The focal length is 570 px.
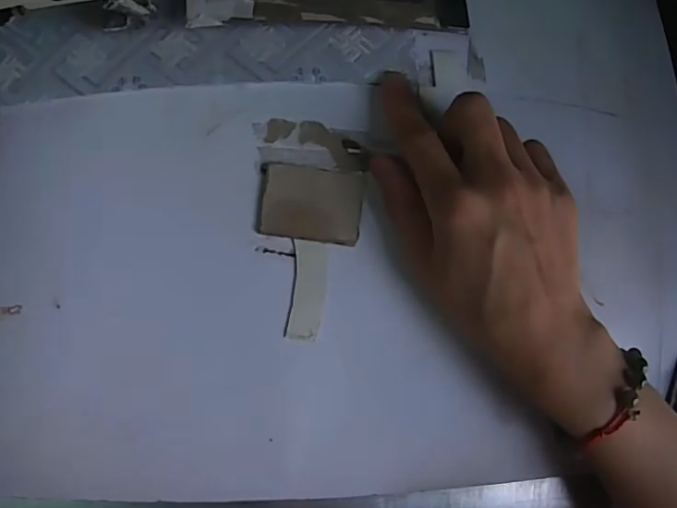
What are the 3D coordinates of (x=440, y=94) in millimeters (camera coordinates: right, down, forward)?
(57, -87, 298)

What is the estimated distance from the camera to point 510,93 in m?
0.306

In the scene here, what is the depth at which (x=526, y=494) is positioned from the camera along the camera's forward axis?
0.297m

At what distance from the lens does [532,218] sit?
249 mm

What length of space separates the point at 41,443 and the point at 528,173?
11.00 inches

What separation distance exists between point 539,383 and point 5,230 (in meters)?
0.274

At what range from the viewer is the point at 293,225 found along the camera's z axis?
0.915ft

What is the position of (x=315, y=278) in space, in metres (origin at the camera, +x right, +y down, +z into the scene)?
(-0.011, 0.012, 0.280)

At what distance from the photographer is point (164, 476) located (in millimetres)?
264

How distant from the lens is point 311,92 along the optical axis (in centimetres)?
28.9

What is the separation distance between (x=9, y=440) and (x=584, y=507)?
0.338 metres

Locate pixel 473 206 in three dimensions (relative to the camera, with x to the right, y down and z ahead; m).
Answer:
(0.060, -0.022, 0.247)

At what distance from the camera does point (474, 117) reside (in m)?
0.261

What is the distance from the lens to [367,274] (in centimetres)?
28.4

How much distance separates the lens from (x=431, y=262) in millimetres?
264
